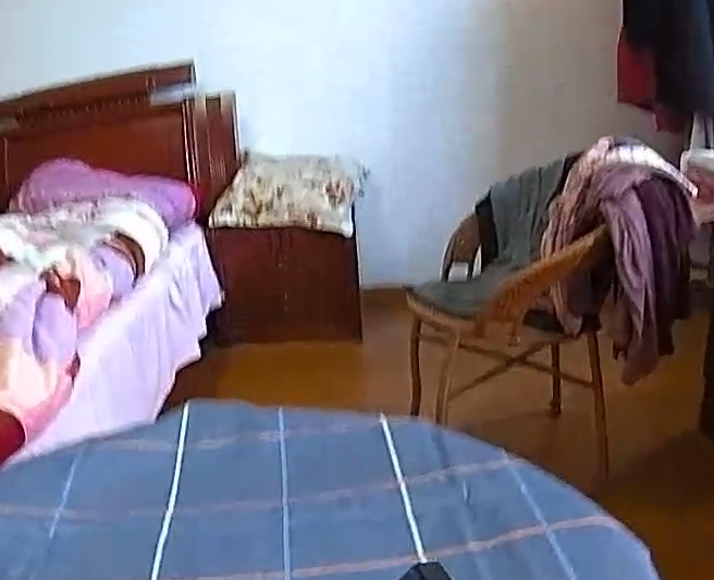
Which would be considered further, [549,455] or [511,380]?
[511,380]

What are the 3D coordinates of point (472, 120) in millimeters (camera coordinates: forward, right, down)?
(2601, 482, -677)

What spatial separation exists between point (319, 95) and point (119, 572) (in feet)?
7.75

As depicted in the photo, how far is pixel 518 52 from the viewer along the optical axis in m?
2.54

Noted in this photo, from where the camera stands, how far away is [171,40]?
250.3 cm

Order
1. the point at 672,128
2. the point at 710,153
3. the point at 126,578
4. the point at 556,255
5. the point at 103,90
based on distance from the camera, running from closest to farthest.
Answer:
1. the point at 126,578
2. the point at 556,255
3. the point at 710,153
4. the point at 672,128
5. the point at 103,90

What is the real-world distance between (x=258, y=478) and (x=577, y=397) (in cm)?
157.8

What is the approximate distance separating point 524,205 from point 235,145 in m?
1.18

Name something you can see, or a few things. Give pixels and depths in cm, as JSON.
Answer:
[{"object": "desk", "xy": [401, 514], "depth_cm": 47.7}]

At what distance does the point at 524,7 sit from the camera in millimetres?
2490

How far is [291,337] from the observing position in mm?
2425

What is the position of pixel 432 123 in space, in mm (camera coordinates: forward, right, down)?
(2604, 319, -659)

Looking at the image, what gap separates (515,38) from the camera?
252.3 centimetres

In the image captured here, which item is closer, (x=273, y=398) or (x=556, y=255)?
(x=556, y=255)

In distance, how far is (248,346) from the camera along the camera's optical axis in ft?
7.96

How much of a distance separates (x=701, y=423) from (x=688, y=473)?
256 mm

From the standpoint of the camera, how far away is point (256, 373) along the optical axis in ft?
7.20

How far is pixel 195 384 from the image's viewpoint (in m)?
2.12
